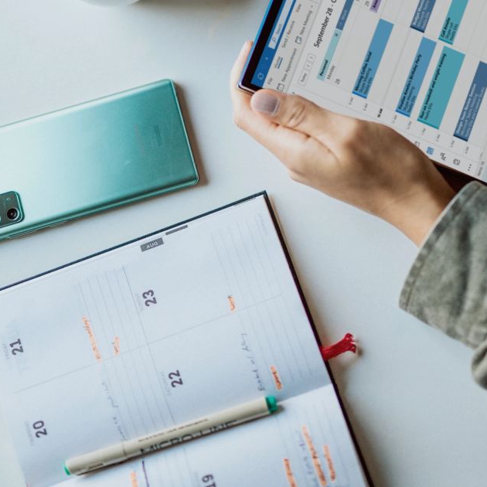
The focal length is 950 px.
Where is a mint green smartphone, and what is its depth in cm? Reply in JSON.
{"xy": [69, 164], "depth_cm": 62.2}
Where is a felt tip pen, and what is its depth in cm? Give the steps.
Pixel: (171, 436)
Edges: (64, 470), (276, 402)
Apparent size = √((276 - 64)² + (470 - 402)²) = 223 px
Real size ≈ 14.0 cm
Distance = focal length × real size / apparent size = 950 × 14.0 / 223 = 59.6 cm
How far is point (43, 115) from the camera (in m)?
0.630
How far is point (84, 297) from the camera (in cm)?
61.4
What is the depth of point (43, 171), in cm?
62.3
